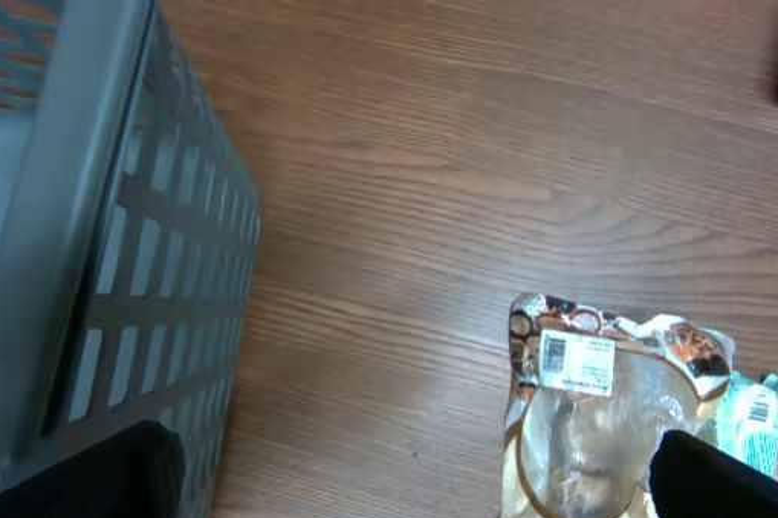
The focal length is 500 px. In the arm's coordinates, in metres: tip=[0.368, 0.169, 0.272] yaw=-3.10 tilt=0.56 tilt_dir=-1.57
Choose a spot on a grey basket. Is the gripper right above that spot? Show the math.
Grey basket: pixel (90, 196)
Spot straight below the gripper: (400, 359)
Gap right in the picture ≈ -0.070 m
Gap up in the picture ≈ 0.052 m
Picture right, in the arm's axes = (cos(yaw), sin(yaw)) = (cos(-3.10), sin(-3.10)) = (-0.999, -0.042)
Picture up, in the arm's axes = (-sin(yaw), cos(yaw)) = (0.042, -0.999)
Move = gap right × picture right + gap up × picture up = -0.070 × (-0.999, -0.042) + 0.052 × (0.042, -0.999) = (0.072, -0.049) m
Goal = tip + move = (0.368, 0.169) + (0.072, -0.049) = (0.440, 0.120) m
Length of the move = √(0.072² + (-0.049)²) = 0.087 m
Lined up (within 0.02 m)? 0.087 ≥ 0.02, so no
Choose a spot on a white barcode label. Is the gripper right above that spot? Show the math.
White barcode label: pixel (575, 353)
Spot straight below the gripper: (400, 359)
Gap right in the picture ≈ 0.119 m
Gap up in the picture ≈ 0.008 m
Picture right, in the arm's axes = (cos(yaw), sin(yaw)) = (cos(-3.10), sin(-3.10)) = (-0.999, -0.042)
Picture up, in the arm's axes = (-sin(yaw), cos(yaw)) = (0.042, -0.999)
Move = gap right × picture right + gap up × picture up = 0.119 × (-0.999, -0.042) + 0.008 × (0.042, -0.999) = (-0.119, -0.013) m
Goal = tip + move = (0.368, 0.169) + (-0.119, -0.013) = (0.249, 0.156) m
Length of the move = √((-0.119)² + (-0.013)²) = 0.120 m
Lined up (within 0.02 m)? 0.120 ≥ 0.02, so no
